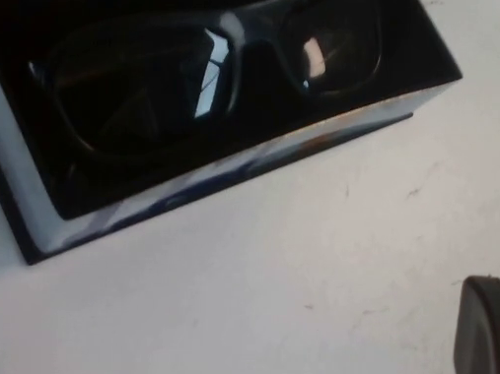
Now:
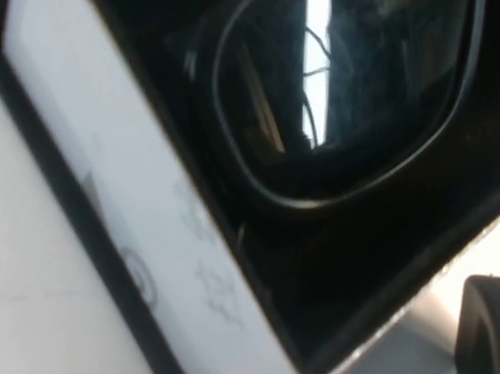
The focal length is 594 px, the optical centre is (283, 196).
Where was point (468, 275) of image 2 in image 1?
[249, 195]
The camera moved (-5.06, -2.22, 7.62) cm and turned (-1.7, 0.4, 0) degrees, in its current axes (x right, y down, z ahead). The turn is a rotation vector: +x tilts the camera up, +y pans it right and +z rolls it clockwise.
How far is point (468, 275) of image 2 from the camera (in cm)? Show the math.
Same point in image 1: (249, 195)
Lens distortion: small
Without the rotation = (249, 195) rotated by (1.7, -0.4, 0) degrees = (245, 177)
Parallax in x = 245 - 468 = -223 px
Pixels from centre = 245 - 283 = -38 px
Depth = (focal length * move right - pixels from centre * move ahead) / parallax = (594 * (-5.06) - (-38) * 7.62) / (-223) = (-3005.64 - (-289.56)) / (-223) = -2716.08 / (-223) = 12.2 cm
